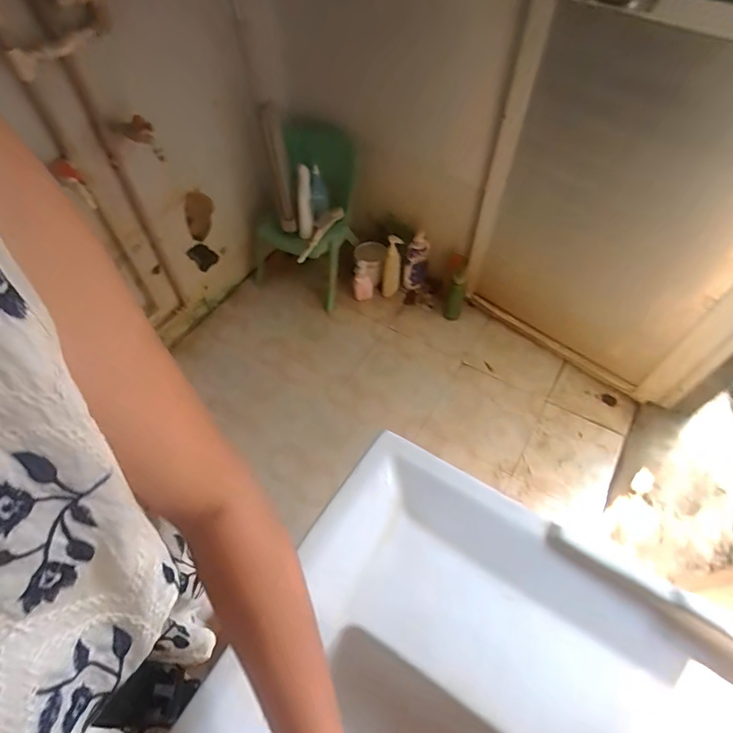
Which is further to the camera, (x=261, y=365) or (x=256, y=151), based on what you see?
(x=261, y=365)

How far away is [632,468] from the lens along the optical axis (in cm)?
128.2

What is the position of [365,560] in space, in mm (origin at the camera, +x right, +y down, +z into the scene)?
(-1, 193, 437)

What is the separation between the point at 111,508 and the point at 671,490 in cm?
147.7

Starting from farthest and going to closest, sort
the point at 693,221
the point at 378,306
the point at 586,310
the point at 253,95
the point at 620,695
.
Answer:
the point at 378,306
the point at 586,310
the point at 253,95
the point at 693,221
the point at 620,695

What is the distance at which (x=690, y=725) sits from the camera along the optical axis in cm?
36.7

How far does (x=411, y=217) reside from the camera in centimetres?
168.0

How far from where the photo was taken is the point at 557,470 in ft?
4.114

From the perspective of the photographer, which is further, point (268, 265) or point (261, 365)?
point (268, 265)

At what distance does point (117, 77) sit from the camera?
4.198ft

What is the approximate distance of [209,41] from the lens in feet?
3.847

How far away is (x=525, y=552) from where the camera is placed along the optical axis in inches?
16.99

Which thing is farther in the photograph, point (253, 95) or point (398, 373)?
point (398, 373)

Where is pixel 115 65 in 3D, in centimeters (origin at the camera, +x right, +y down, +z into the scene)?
(-72.2, -86.6, 126.7)

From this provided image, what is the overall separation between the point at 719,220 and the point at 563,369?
61.3 cm

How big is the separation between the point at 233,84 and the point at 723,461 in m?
1.782

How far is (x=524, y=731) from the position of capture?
37.4 cm

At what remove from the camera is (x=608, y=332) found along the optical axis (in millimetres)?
1466

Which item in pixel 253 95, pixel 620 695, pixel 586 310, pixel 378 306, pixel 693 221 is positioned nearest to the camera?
pixel 620 695

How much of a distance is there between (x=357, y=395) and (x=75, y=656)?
4.069ft

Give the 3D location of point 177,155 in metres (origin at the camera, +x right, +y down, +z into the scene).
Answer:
(-0.592, -0.660, 1.378)

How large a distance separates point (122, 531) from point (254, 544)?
95 millimetres

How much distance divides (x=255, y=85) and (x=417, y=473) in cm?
122.9
